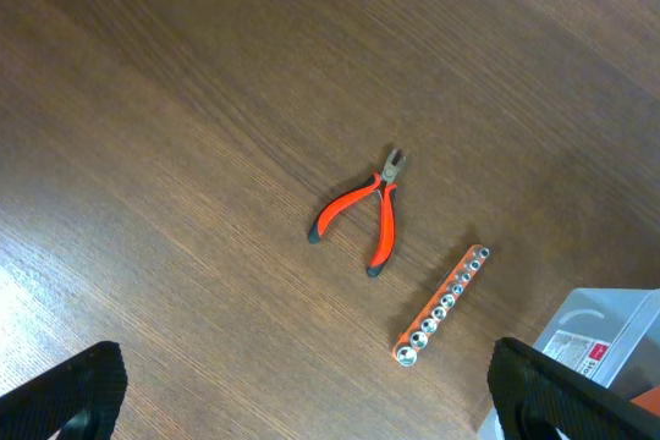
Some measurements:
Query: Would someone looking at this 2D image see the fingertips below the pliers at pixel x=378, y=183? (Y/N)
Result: Y.
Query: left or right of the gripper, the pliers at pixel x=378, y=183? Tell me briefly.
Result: I'd say right.
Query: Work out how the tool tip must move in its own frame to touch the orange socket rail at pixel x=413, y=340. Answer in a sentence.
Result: Move the gripper 8.5 centimeters right, 16.1 centimeters down and 18.1 centimeters forward.
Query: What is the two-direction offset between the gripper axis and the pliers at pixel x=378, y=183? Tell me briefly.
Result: Move the gripper 5.8 centimeters right and 5.0 centimeters down.
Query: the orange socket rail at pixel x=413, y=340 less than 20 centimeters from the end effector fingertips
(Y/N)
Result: N
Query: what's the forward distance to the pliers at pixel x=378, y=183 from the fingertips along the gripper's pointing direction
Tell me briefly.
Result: Something like 25.2 centimeters.
